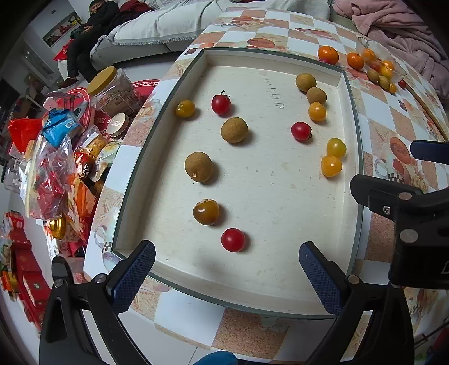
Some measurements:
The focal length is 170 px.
**Question:** For a grab at the centre of this view, which way would the grab be too far relative to the yellow-lidded jar, left or right?
A: left
B: right
**Answer:** B

**Question:** Asked to hand over the left-hand one of the two as seen in the picture, which would you give, the yellow-lidded jar or the stemmed red tomato at (221,104)?
A: the stemmed red tomato
B: the yellow-lidded jar
**Answer:** B

**Question:** Would the brownish tomato at (205,212) need a longer hook than the yellow-lidded jar to pull it in to the camera?
A: no
B: yes
**Answer:** A

